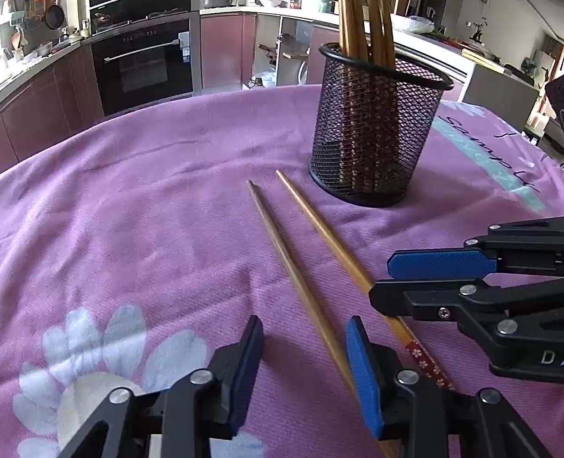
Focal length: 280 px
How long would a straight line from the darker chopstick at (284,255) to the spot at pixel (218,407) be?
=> approx 9.5 cm
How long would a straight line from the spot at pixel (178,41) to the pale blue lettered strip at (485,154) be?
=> approx 214.9 cm
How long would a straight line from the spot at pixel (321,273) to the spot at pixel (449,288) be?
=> approx 6.7 cm
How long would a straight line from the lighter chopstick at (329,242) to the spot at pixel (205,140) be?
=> approx 14.9 cm
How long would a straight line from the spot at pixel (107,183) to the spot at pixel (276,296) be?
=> approx 16.6 cm
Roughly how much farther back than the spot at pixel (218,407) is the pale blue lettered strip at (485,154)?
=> 20.8 cm behind.
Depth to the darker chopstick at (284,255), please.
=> That's 15.1 cm.
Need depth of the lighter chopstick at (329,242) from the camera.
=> Somewhere near 16.0 cm.
